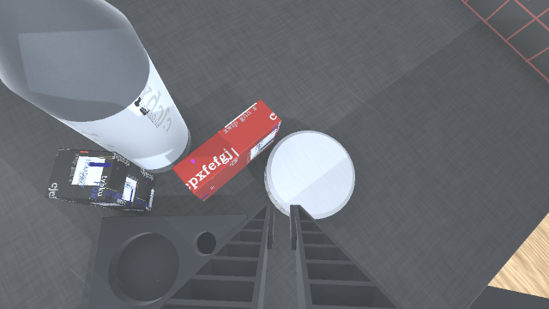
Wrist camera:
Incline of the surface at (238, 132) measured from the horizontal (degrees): 0
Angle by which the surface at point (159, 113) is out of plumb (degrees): 0
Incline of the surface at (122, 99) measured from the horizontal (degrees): 90
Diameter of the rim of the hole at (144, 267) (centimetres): 5.5
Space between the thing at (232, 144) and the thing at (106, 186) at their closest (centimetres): 2.9
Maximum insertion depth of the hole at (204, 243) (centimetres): 2.0
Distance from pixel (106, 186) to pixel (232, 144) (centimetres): 9.3
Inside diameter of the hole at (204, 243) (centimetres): 2.0
